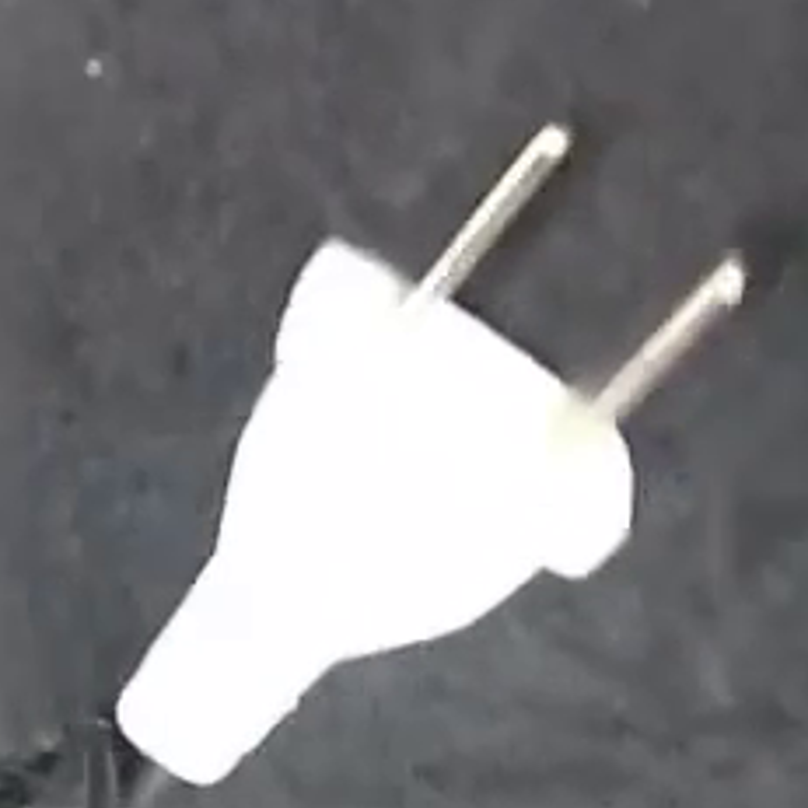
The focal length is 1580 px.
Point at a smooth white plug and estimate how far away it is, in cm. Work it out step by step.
Location: (414, 494)
Edges: (255, 399), (604, 562)
Size in the image = sqrt((604 - 255)^2 + (562 - 399)^2) = 385 px
Physical size: about 2.8 cm
Distance from the camera = focal length * physical size / size in the image = 1580 * 2.8 / 385 = 11.5 cm
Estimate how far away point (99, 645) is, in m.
0.115
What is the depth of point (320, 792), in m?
0.124
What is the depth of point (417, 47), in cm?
9.2
